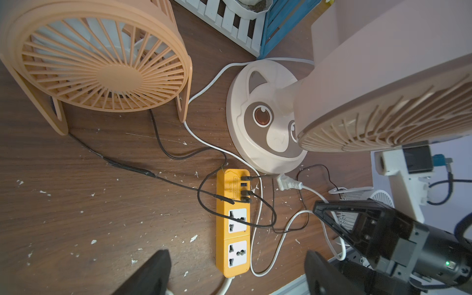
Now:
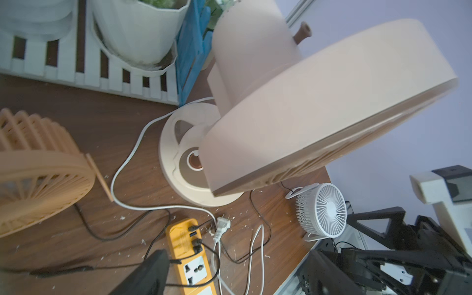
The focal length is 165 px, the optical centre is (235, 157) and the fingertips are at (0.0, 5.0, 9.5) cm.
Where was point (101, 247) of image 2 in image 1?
[162, 162]
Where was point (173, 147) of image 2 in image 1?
[244, 94]
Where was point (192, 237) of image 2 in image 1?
[242, 187]
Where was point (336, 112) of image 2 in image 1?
out of view
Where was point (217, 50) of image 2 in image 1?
out of view
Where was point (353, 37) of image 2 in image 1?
out of view
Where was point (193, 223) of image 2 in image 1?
[246, 174]
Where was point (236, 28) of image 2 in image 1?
out of view
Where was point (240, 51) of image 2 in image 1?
out of view
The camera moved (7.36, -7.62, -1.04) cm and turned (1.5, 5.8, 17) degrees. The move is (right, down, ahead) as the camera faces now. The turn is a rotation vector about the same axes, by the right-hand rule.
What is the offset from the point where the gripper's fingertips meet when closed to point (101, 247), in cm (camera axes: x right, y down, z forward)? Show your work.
Match in image 1: (162, 162)
Lens distortion: small, but non-square pixels can throw off triangulation
Estimated depth ~ 24.5 cm
Right of the camera ~ -20.0 cm
Down from the camera ~ 12.4 cm
From the fingertips = (right, down, depth) - fingertips = (-20.0, 12.4, 24.5) - (0.0, 5.0, 9.5) = (-20.0, 7.4, 15.0) cm
Is that point where the fingertips would close? no
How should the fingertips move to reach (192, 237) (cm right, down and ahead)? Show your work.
Match in image 1: (242, 187)
Lens distortion: small, but non-square pixels can throw off triangulation
Estimated depth ~ 28.9 cm
Right of the camera ~ -7.5 cm
Down from the camera ~ 13.0 cm
From the fingertips = (right, down, depth) - fingertips = (-7.5, 13.0, 28.9) - (0.0, 5.0, 9.5) = (-7.5, 8.0, 19.4) cm
Is that point where the fingertips would close? no
